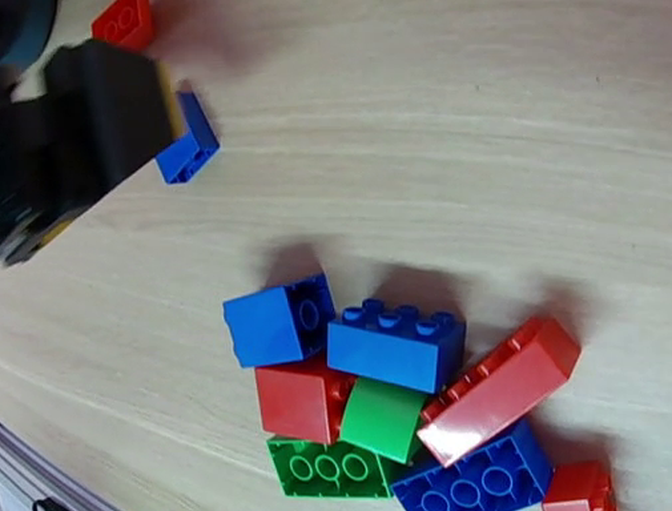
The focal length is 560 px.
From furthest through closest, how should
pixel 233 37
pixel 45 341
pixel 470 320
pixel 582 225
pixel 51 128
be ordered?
pixel 45 341, pixel 233 37, pixel 470 320, pixel 582 225, pixel 51 128

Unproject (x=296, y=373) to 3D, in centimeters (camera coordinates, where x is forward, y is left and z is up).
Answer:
(23.5, 1.7, -5.0)

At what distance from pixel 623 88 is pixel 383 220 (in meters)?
0.113

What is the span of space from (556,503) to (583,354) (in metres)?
0.059

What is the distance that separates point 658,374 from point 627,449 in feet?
0.113

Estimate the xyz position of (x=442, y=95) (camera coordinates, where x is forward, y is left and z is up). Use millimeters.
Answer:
(217, -41, 65)

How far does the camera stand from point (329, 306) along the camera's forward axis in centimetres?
25.6

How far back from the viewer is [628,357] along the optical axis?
190 millimetres

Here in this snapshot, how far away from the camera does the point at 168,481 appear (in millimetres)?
355

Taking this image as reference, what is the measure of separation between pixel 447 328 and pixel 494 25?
0.122 m

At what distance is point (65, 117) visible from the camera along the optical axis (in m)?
0.178

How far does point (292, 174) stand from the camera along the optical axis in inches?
10.25

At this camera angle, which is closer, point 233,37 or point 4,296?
point 233,37

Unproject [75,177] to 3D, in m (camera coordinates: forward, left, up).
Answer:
(0.176, 0.090, 0.028)

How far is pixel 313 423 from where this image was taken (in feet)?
0.768

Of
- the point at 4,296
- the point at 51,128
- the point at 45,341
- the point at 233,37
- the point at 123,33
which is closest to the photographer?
the point at 51,128

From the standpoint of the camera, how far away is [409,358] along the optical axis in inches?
8.09

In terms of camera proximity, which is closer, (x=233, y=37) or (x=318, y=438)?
(x=318, y=438)

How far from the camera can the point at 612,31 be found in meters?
0.177

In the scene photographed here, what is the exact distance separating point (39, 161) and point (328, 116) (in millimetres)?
128

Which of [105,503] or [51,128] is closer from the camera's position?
[51,128]

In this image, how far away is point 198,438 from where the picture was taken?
0.326 meters

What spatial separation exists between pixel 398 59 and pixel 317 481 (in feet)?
0.648
